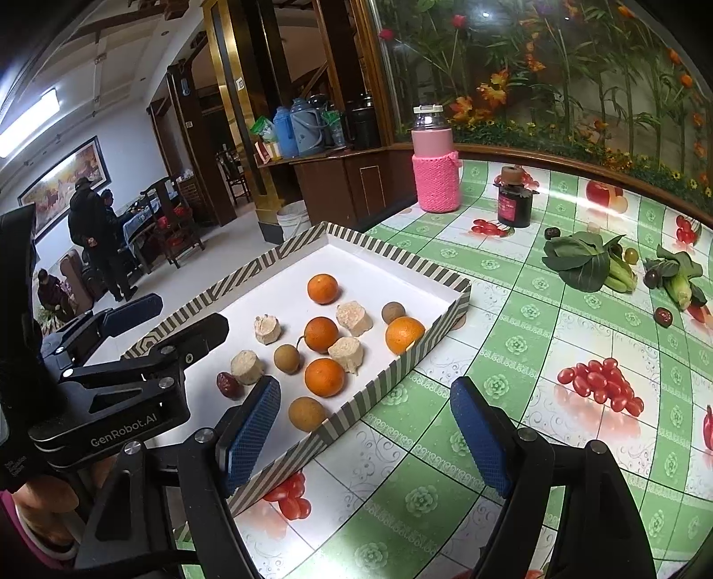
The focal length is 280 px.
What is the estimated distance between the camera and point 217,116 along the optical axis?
10.267 ft

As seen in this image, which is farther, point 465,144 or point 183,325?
point 465,144

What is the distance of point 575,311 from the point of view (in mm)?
221

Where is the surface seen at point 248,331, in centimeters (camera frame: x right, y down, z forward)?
(-12.4, 2.6, 27.5)

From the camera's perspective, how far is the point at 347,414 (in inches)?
6.75

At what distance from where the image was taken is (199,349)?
0.121 meters

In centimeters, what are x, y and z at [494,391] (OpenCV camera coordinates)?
(9.9, 6.5, 18.6)

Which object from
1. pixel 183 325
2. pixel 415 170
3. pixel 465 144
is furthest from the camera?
pixel 465 144

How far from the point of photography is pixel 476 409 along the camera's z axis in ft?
0.274

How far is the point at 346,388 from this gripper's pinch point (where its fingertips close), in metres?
0.086

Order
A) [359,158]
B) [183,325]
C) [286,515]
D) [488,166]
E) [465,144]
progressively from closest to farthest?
[286,515] < [183,325] < [488,166] < [465,144] < [359,158]

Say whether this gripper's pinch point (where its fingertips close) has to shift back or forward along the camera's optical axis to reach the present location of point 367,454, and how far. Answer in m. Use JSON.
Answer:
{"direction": "forward", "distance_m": 0.039}

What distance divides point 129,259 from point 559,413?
3987mm

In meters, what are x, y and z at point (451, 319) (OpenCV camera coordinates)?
(0.075, 0.011, 0.228)

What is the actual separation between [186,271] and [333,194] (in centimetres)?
189.9

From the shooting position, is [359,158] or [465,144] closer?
[465,144]

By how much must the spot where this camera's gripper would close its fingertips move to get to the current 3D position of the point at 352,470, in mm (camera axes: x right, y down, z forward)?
(-9, 73, 31)

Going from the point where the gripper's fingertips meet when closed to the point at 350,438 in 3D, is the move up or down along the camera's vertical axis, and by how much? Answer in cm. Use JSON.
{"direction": "down", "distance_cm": 5.8}

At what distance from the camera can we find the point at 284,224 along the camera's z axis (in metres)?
1.834

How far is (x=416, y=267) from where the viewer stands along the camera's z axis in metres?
0.273

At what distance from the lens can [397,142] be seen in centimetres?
123.2

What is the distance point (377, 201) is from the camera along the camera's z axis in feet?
4.739

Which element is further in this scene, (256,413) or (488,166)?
(488,166)

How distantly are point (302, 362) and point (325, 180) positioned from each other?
1417 mm

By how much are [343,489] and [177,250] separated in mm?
3423

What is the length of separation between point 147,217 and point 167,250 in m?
0.590

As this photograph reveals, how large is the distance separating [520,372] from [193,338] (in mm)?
228
